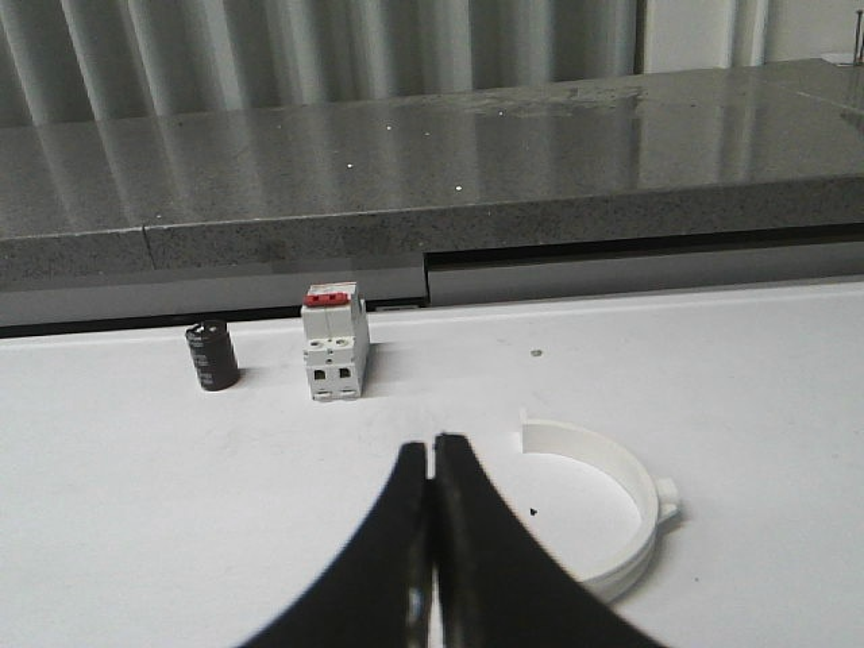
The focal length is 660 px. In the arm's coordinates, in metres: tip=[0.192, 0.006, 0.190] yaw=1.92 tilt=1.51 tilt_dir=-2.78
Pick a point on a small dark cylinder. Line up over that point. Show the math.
Small dark cylinder: at (211, 355)
Spot straight below the gripper: below the picture
Gap right in the picture ≈ -0.178 m
Gap up in the picture ≈ 0.335 m
Picture right, in the arm's axes = (cos(yaw), sin(yaw)) = (cos(1.92), sin(1.92)) = (-0.342, 0.940)
Picture up, in the arm's axes = (-sin(yaw), cos(yaw)) = (-0.940, -0.342)
Move = gap right × picture right + gap up × picture up = -0.178 × (-0.342, 0.940) + 0.335 × (-0.940, -0.342) = (-0.254, -0.282) m
Target = tip + move = (0.192, 0.006) + (-0.254, -0.282) = (-0.062, -0.276) m
Distance to move = √((-0.254)² + (-0.282)²) = 0.380 m
Already lined up (within 0.02 m)? 0.380 ≥ 0.02, so no
